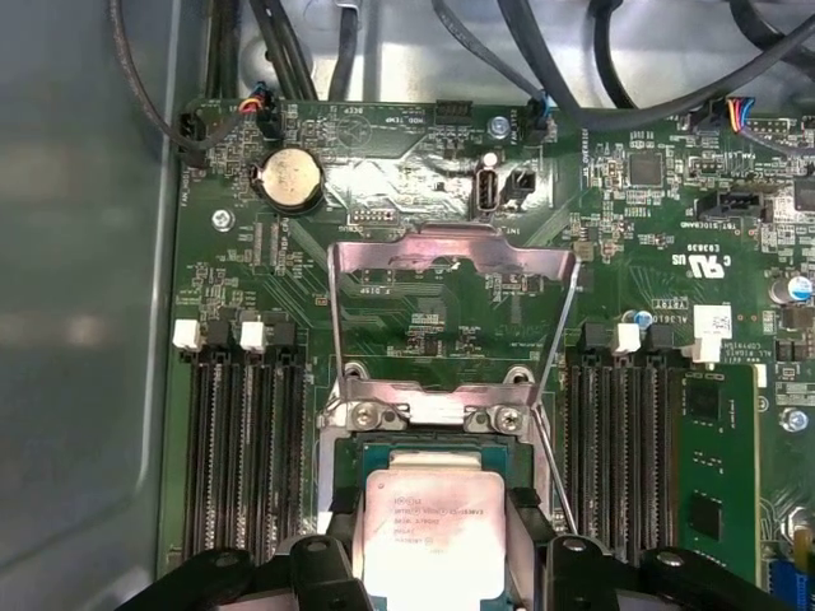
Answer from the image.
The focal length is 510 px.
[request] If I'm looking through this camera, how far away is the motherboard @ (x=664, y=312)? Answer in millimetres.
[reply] approx. 171 mm
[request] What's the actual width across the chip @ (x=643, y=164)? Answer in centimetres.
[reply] approx. 1.1 cm
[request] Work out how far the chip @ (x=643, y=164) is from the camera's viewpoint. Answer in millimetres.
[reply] approx. 175 mm
